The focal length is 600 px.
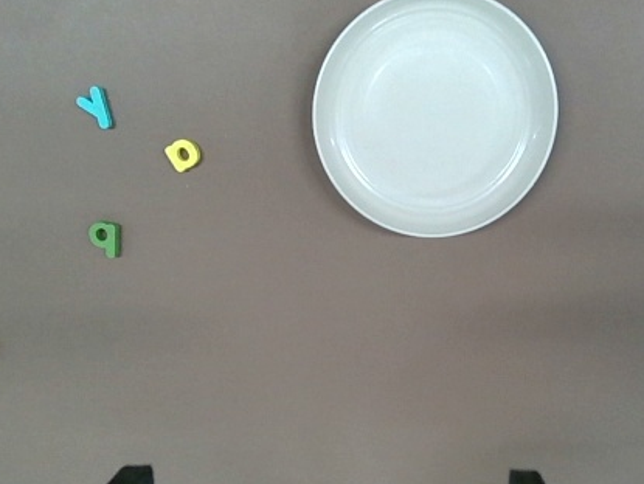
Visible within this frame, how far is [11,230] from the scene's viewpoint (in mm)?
579

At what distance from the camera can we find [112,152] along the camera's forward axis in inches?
21.54

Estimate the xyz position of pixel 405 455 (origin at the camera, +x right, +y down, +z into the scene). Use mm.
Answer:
(85, 216, 595)

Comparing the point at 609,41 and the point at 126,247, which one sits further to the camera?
the point at 126,247

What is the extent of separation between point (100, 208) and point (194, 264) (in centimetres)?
9.7

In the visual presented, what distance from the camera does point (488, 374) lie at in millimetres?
562

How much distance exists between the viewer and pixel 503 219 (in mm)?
521

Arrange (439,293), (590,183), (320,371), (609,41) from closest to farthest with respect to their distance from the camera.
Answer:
1. (609,41)
2. (590,183)
3. (439,293)
4. (320,371)

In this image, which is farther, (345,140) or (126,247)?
(126,247)

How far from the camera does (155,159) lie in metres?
0.544

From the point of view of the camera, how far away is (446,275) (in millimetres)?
541

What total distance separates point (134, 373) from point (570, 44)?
501 mm

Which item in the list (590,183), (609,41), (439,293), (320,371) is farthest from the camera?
(320,371)

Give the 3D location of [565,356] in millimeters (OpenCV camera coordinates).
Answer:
(231, 108, 547)

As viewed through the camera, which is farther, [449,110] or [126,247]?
[126,247]

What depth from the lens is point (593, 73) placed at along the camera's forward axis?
48.0 centimetres

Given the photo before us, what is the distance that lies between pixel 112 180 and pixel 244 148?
0.407 feet

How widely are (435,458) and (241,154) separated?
13.88 inches

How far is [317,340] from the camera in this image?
0.573 meters

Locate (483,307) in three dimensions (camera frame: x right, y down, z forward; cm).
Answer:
(15.0, 6.1, 54.5)

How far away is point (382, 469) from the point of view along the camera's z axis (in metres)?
0.602

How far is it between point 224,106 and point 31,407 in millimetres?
370

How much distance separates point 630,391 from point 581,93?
287mm
